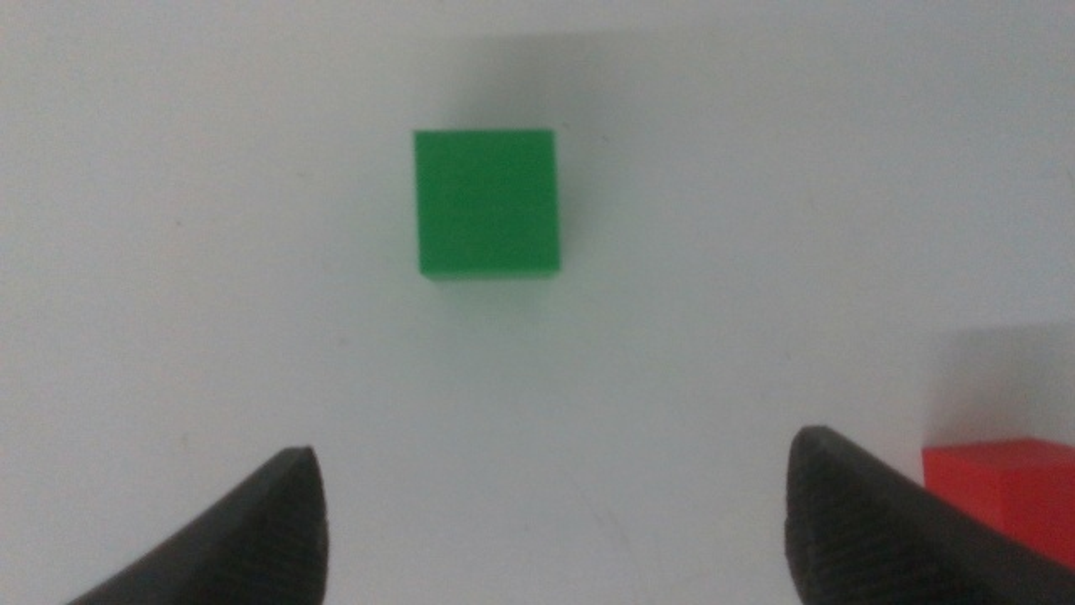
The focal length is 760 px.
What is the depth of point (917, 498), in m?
0.092
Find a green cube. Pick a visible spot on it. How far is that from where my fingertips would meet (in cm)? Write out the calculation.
Where the fingertips would meet: pixel (569, 489), depth ≈ 11.9 cm
Green cube: pixel (487, 168), depth ≈ 26.4 cm
Ahead = object depth - fingertip depth = 26.4 - 11.9 = 14.5 cm
Right of the fingertips ≈ -2.4 cm
Down from the fingertips ≈ -7.6 cm
Distance = sqrt(ahead^2 + right^2 + down^2) = sqrt(14.5^2 + (-2.4)^2 + (-7.6)^2) = 16.5 cm
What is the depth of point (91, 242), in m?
0.305
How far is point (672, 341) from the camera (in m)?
0.314
